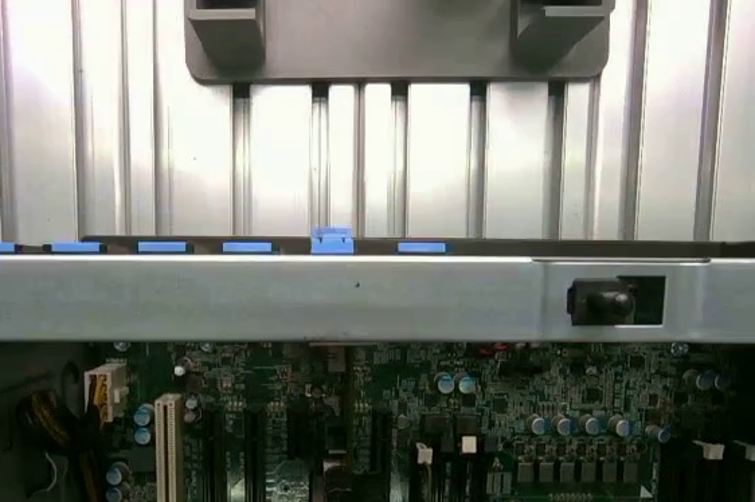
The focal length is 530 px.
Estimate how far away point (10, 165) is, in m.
0.260
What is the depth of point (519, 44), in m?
0.246
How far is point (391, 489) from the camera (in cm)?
25.9
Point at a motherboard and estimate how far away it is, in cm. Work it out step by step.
Location: (532, 440)
Edges: (106, 459), (659, 463)
Span in pixels = √((659 − 106)² + (463 − 459)²) = 553 px
True span ≈ 27.3 cm
Distance from the camera = focal length × true span / span in pixels = 530 × 27.3 / 553 = 26.2 cm
